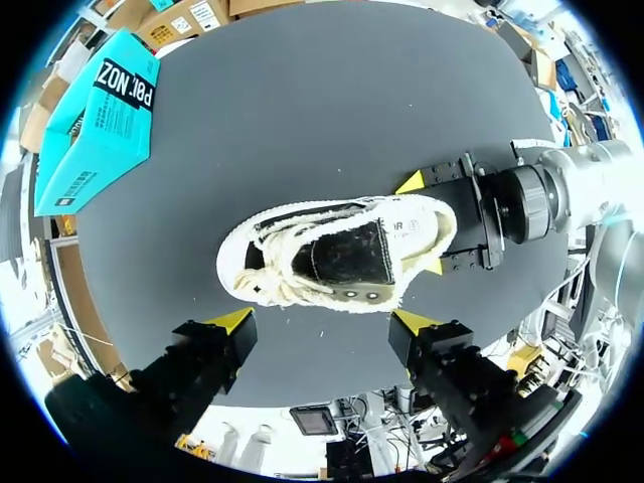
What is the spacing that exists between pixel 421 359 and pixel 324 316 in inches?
7.87

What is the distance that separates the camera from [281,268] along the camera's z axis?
15.9 cm

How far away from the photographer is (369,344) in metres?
0.26

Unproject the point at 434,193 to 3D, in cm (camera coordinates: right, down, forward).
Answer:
(14.0, -5.5, 24.2)

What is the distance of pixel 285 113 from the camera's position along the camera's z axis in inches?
9.03

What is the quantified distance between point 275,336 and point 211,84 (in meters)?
0.38

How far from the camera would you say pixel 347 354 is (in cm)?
26.3

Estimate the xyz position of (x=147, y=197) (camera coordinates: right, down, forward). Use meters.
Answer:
(-0.268, -0.059, 0.236)

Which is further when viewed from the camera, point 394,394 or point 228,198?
point 394,394

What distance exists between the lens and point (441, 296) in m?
0.26

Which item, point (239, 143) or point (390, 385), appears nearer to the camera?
point (239, 143)

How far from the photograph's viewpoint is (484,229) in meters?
0.18

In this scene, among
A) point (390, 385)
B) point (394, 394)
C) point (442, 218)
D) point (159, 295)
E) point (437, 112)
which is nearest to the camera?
point (442, 218)

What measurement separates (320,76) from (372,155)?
13.1 cm

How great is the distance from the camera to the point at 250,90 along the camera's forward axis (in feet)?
0.74

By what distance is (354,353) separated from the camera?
0.26m

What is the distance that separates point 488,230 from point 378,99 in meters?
0.21

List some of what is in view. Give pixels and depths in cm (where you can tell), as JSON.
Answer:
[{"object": "box", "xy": [96, 121]}, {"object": "shoe", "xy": [338, 252], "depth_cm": 16.1}]
